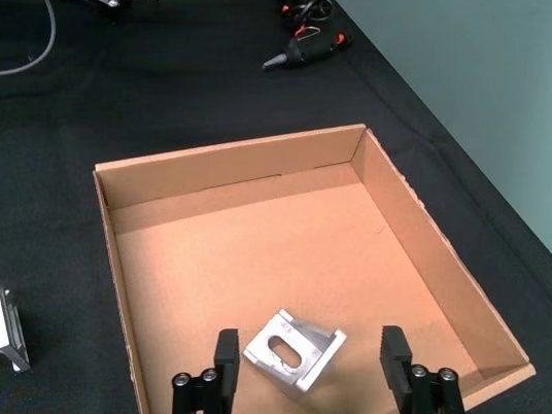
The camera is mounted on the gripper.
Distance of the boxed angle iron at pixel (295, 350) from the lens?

It's about 9.3 inches away.

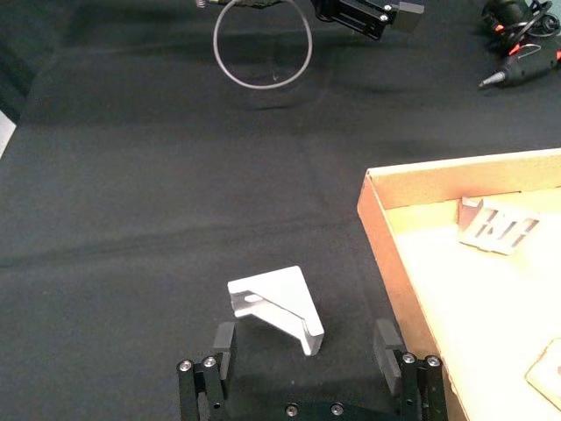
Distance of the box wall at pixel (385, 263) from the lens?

It's about 8.4 inches away.

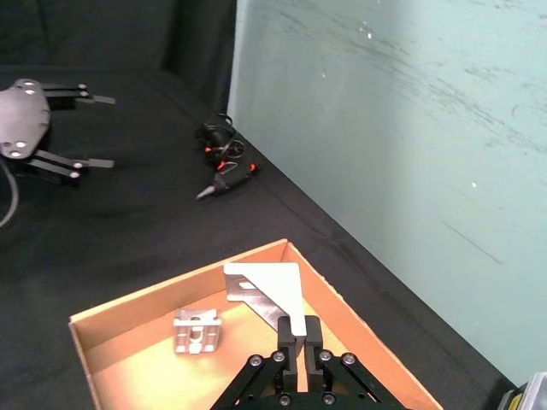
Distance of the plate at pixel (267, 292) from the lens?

It's about 6.0 inches away.

